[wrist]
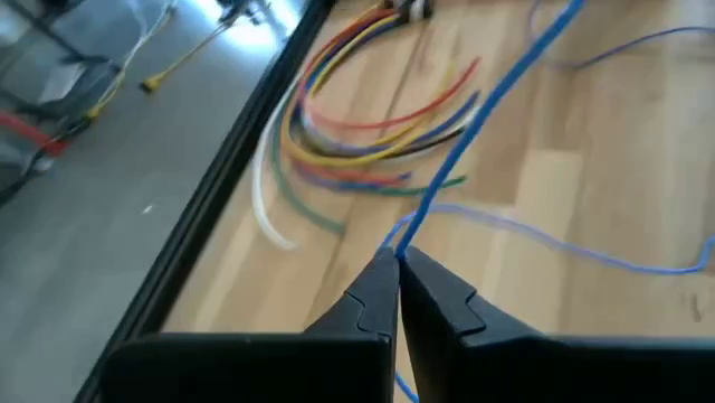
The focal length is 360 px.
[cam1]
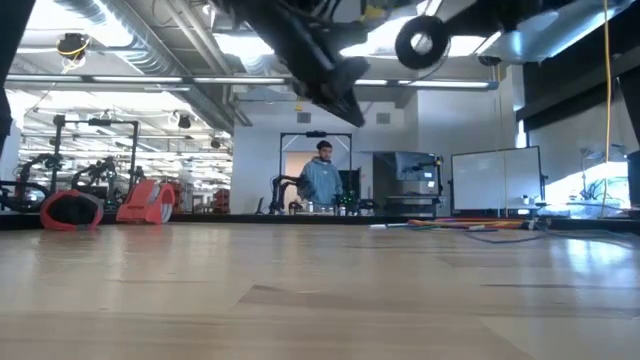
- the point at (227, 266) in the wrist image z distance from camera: 0.34 m
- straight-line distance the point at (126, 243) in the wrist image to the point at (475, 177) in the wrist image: 1.87 m
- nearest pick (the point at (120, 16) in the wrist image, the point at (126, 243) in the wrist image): the point at (126, 243) in the wrist image
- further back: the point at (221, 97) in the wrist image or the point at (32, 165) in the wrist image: the point at (32, 165) in the wrist image
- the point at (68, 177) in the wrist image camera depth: 2.21 m
